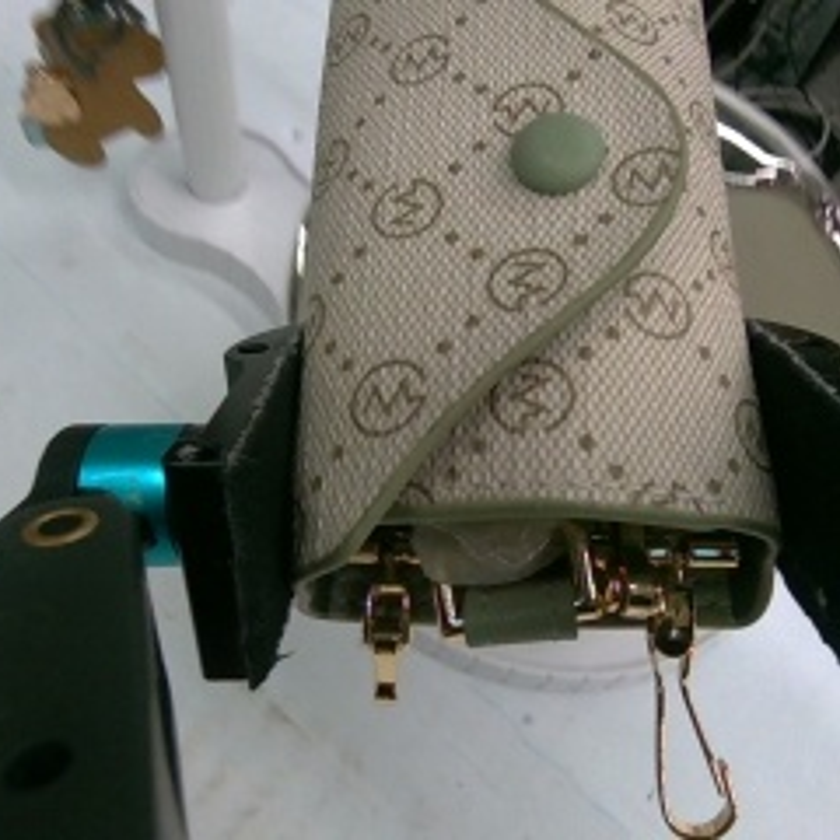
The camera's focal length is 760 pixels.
What's the actual width across the green snap near (561, 148)?
0.011 m
